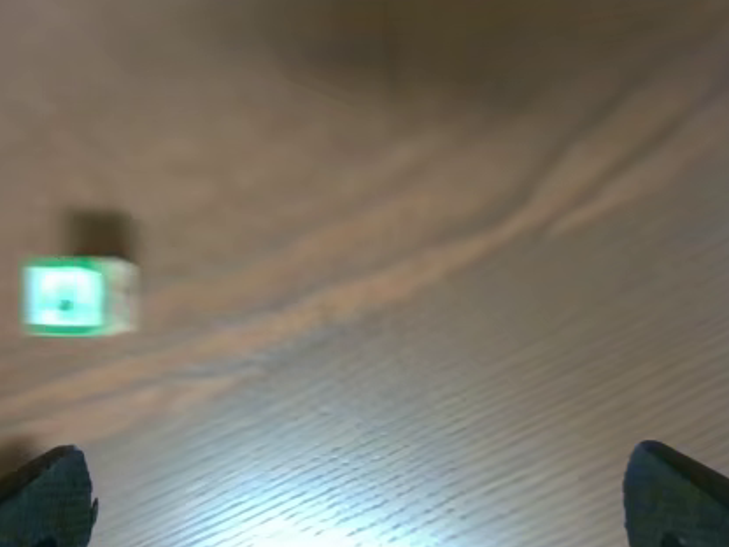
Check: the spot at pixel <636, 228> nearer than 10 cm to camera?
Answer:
No
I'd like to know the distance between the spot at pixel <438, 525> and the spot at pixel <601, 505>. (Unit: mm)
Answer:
72 mm
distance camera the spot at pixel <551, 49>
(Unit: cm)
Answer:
24.9 cm
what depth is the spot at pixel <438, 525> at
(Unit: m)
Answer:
0.250 m
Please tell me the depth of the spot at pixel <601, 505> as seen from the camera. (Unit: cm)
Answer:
25.0 cm
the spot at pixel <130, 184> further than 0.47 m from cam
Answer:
No
